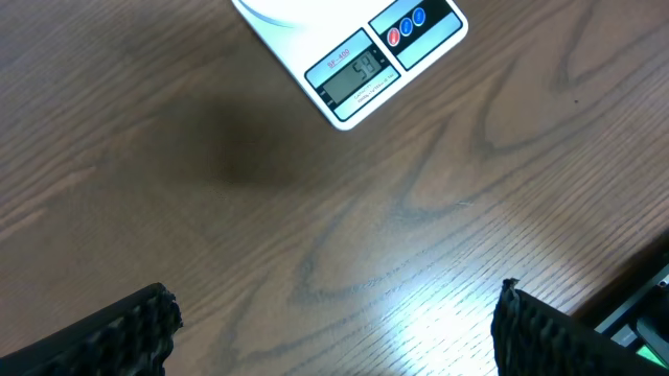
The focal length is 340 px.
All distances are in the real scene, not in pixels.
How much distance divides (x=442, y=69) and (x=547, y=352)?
0.928 ft

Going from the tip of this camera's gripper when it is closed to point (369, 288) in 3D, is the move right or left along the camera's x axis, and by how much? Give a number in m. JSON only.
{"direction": "right", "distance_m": 0.029}

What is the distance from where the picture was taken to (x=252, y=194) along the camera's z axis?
1.019 feet

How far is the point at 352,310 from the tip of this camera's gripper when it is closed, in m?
0.216

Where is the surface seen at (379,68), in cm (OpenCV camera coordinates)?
(3.7, -10.5, 29.8)

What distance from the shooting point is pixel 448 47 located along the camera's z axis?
0.303m

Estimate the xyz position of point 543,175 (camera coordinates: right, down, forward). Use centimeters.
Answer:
(18.3, -1.1, 30.1)

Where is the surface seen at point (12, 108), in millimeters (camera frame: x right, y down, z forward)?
(-318, -78, 328)

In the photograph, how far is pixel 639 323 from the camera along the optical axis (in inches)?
10.41

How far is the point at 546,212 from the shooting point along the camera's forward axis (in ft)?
0.977

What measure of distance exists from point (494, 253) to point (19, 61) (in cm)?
48.9

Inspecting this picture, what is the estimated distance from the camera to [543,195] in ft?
0.982

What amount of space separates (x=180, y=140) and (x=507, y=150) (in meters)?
0.301

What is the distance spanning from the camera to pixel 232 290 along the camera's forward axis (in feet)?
0.997

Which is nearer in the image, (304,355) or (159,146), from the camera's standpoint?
(304,355)

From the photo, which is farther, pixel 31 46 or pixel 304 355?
pixel 31 46

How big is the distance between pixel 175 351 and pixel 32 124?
258 mm

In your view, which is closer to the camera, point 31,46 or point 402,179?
point 402,179

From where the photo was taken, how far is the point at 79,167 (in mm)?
320

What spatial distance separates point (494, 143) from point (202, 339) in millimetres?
316

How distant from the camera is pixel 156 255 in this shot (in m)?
0.310

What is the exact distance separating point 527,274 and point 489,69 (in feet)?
0.614

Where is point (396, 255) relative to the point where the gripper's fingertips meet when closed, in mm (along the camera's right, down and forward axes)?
(53, 26, 205)

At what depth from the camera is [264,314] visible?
0.301 metres

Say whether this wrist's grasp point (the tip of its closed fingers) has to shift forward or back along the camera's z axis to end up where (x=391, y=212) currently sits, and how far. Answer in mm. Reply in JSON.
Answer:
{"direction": "forward", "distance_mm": 209}
